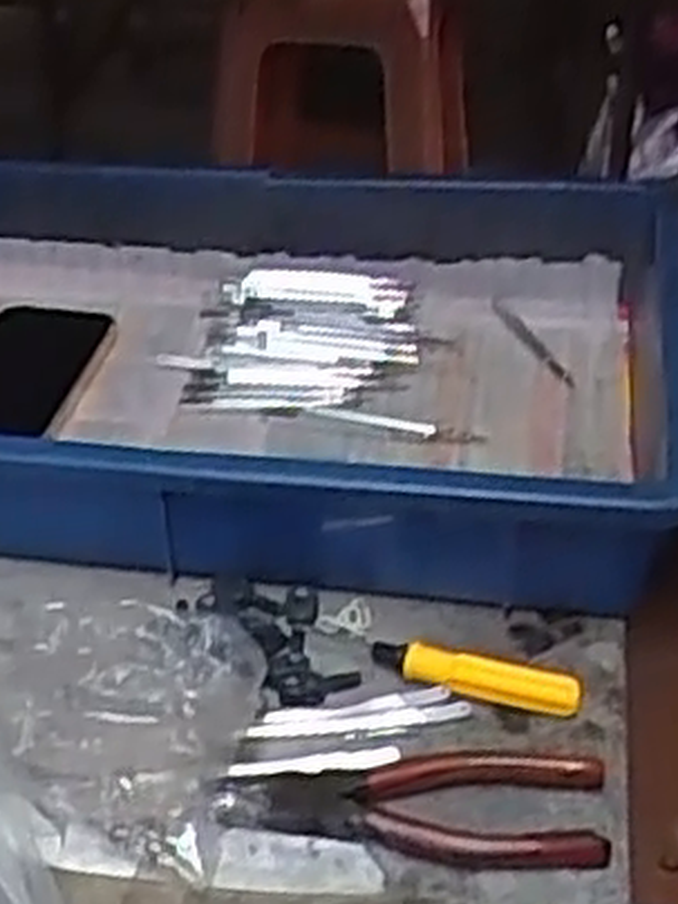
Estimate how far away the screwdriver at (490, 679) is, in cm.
56.8
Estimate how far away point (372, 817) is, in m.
0.51
